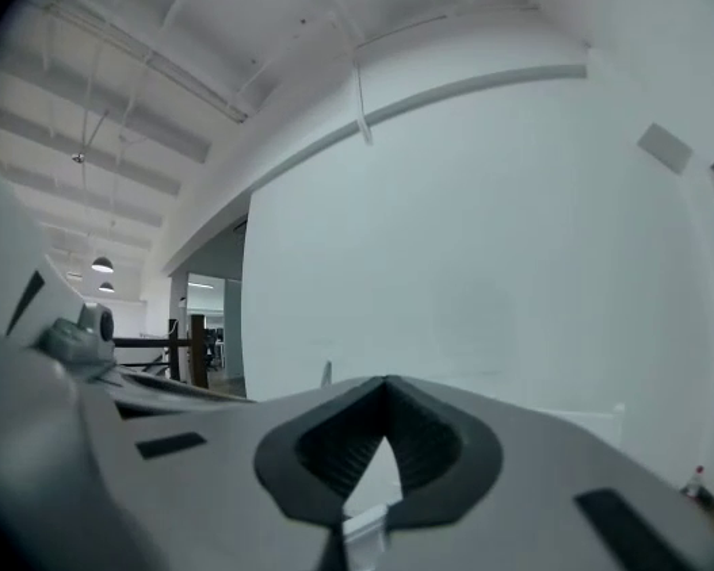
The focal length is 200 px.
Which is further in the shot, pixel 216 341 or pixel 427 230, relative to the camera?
pixel 216 341

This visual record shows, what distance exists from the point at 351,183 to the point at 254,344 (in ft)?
3.497

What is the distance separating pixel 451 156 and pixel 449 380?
0.863 metres

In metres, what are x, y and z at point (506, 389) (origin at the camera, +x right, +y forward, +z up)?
(0.461, 0.509, -0.340)

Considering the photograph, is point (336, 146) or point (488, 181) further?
point (336, 146)

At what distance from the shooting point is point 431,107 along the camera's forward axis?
0.752 metres

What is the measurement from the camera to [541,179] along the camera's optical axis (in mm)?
496

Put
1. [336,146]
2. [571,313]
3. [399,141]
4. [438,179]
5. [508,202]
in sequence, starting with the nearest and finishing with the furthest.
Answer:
[571,313], [508,202], [438,179], [399,141], [336,146]

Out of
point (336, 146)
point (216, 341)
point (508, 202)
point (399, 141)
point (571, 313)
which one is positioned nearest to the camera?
point (571, 313)

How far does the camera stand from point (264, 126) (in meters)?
1.510

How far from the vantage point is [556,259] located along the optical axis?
464mm

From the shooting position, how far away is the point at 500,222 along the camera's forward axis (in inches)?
22.50

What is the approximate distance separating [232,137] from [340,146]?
6.474ft

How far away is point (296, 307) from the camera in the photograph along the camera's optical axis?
39.97 inches

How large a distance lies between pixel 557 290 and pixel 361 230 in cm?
77.1

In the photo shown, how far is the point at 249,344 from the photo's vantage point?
1206 mm

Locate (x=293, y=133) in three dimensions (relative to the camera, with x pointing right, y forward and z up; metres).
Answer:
(-0.474, 1.209, 1.045)

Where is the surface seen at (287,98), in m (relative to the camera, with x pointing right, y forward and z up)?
(-0.685, 1.426, 1.668)

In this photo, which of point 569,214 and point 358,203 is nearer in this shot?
point 569,214

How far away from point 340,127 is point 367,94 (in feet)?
0.927

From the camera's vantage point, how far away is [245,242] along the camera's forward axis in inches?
53.83

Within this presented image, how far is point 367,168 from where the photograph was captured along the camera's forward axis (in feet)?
2.922

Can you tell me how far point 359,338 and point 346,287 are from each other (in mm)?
221
